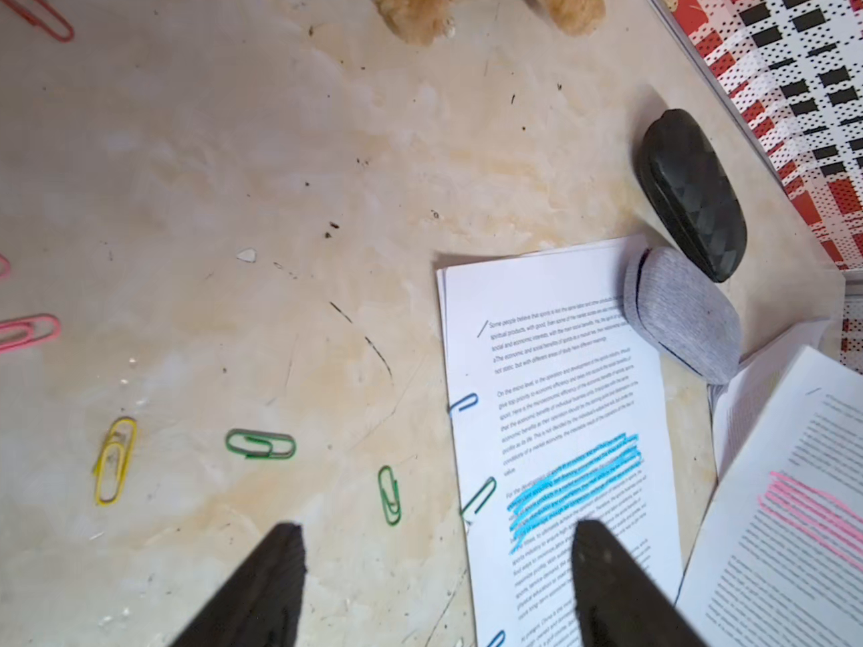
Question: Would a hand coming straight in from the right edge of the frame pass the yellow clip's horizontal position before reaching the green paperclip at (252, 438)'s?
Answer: no

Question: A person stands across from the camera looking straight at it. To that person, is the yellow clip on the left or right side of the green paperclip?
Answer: right

